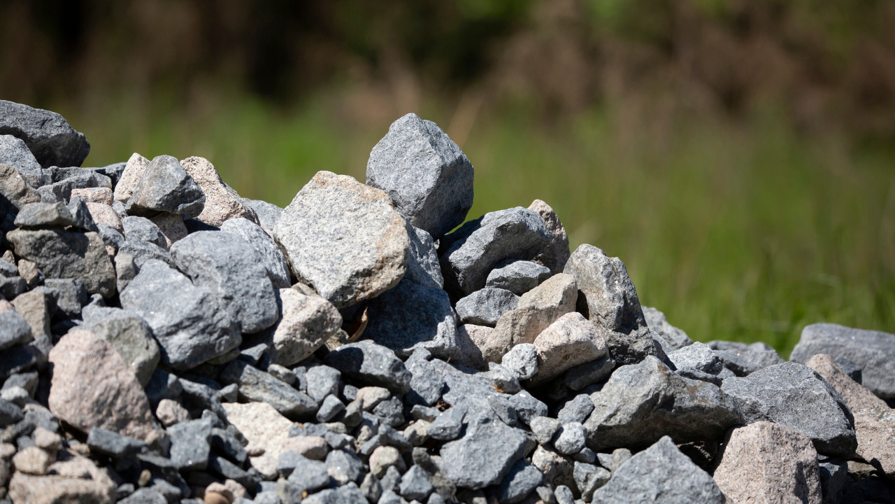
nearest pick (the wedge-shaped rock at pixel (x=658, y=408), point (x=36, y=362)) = point (x=36, y=362)
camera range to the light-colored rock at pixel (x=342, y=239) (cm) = 59.6
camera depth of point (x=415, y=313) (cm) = 60.9
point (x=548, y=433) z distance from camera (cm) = 56.4
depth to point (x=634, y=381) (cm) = 58.1
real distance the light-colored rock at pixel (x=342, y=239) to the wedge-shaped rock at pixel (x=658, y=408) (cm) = 21.0
